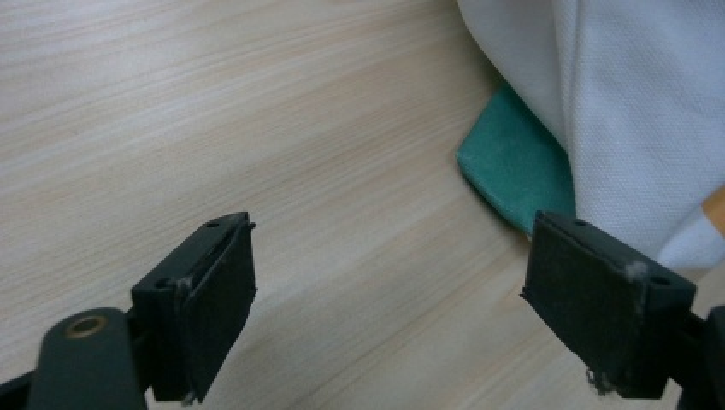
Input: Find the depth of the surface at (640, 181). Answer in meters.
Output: Depth: 0.119m.
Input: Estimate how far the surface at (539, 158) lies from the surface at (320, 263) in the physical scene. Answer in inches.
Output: I get 4.1in.
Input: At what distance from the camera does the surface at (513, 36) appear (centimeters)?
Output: The surface at (513, 36) sits about 15.7cm away.
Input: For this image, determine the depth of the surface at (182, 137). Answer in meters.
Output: Approximately 0.150m.
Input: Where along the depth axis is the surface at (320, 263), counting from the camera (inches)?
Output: It's roughly 5.1in from the lens.
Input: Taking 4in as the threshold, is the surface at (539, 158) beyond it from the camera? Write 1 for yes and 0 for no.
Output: 1
